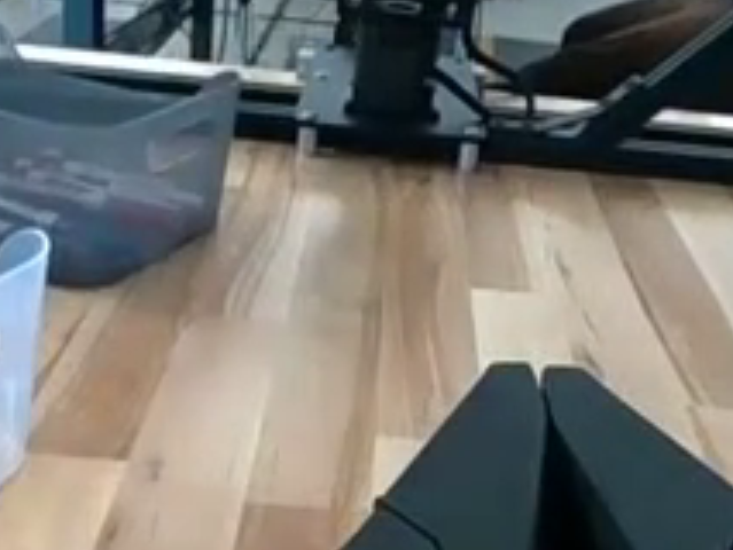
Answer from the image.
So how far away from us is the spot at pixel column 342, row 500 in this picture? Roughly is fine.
39cm

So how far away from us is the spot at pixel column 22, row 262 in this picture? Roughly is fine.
37cm

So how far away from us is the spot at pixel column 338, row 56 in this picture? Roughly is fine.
78cm

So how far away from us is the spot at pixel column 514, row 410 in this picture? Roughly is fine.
9cm

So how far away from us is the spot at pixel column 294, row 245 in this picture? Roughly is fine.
59cm

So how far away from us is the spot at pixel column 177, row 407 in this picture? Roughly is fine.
44cm

